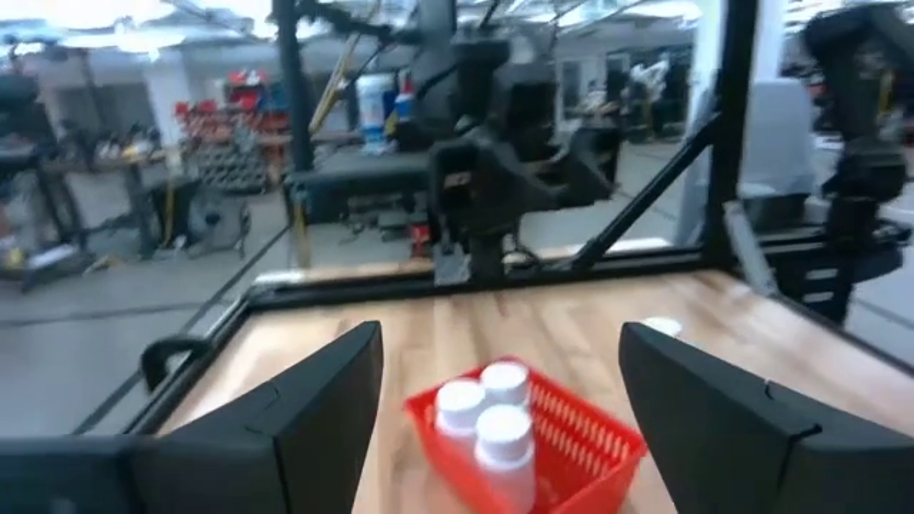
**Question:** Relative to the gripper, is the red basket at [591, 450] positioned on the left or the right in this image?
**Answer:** right

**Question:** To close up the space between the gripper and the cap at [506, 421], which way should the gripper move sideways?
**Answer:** right

